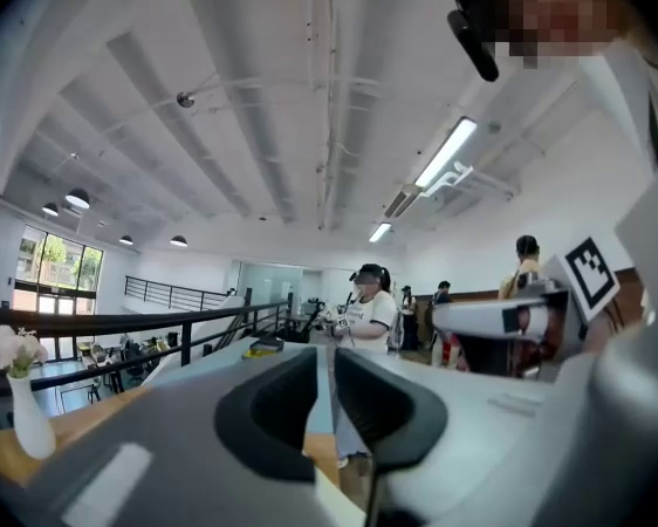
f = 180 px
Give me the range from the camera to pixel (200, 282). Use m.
Estimated at 5.162 metres.
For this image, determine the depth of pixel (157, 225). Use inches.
Close to 204.1 inches.
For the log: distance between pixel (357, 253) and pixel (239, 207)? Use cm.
About 397.8 centimetres.
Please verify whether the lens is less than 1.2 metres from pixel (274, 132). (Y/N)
N
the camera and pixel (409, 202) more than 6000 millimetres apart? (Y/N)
N
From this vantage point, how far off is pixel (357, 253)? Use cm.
Looks like 573.0 centimetres.
